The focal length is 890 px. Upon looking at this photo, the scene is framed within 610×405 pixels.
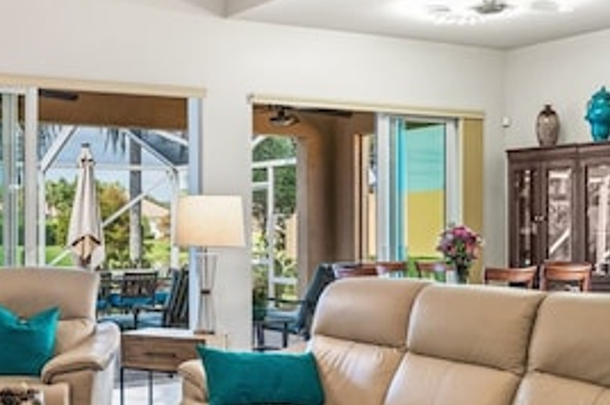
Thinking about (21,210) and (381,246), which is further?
(381,246)

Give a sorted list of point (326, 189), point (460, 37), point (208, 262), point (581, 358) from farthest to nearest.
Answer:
1. point (326, 189)
2. point (460, 37)
3. point (208, 262)
4. point (581, 358)

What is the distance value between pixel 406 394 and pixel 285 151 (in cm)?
830

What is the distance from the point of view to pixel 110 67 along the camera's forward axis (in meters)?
6.38

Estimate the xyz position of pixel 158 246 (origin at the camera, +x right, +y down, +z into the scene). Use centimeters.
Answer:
(-188, 57, 1129)

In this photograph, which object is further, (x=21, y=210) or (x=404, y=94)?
(x=404, y=94)

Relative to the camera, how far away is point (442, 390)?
3.37 metres

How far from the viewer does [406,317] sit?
3.73m

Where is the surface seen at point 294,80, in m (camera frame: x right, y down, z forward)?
(-0.10, -0.98, 7.34)

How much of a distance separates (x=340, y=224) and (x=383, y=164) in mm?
2448

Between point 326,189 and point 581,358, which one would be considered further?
point 326,189

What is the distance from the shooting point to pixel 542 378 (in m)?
3.16

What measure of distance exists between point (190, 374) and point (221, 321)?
3.01 metres

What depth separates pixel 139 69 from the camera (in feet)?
21.4

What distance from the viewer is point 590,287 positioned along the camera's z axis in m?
7.52

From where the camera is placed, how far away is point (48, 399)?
3.88m

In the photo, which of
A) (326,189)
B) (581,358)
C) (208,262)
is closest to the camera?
(581,358)

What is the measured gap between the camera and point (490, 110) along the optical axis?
866cm

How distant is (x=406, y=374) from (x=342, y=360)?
0.37 meters

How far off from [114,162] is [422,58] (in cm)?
453

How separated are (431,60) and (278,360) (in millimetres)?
4994

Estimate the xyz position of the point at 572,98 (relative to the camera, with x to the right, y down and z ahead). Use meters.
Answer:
(2.25, -0.88, 8.21)

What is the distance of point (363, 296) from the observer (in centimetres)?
393
